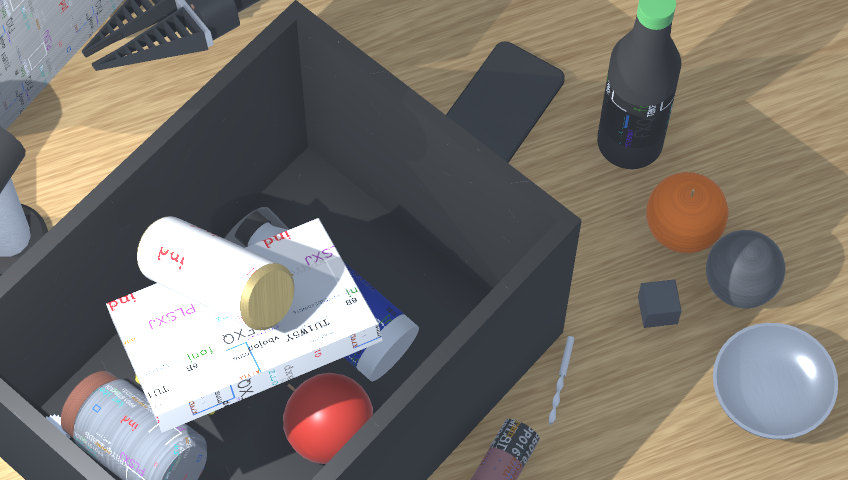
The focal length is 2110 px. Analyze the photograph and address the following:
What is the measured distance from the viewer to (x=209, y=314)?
1.65 m

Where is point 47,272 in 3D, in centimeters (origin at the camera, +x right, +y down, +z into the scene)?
(-29.1, 2.5, 163.2)

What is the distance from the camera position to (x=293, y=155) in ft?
6.18

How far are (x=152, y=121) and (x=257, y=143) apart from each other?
0.507 feet

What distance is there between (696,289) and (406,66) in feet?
1.11

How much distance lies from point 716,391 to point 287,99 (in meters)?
0.44

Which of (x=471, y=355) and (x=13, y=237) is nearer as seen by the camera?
(x=471, y=355)

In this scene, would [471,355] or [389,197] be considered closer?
[471,355]

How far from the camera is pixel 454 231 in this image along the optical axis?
1.79 metres

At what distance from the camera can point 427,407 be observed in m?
1.61

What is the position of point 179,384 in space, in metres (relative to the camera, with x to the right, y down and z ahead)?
(-0.185, 0.110, 1.603)

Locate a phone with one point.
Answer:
(506,98)

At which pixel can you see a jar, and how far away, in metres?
(129, 432), 1.674 metres

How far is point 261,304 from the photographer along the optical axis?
1.58 m

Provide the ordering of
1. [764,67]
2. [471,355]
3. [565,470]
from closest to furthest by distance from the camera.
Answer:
[471,355] → [565,470] → [764,67]

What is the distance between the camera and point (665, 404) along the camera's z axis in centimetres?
179.7

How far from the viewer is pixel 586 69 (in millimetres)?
1939

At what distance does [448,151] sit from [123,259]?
284 mm

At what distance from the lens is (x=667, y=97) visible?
179.2cm
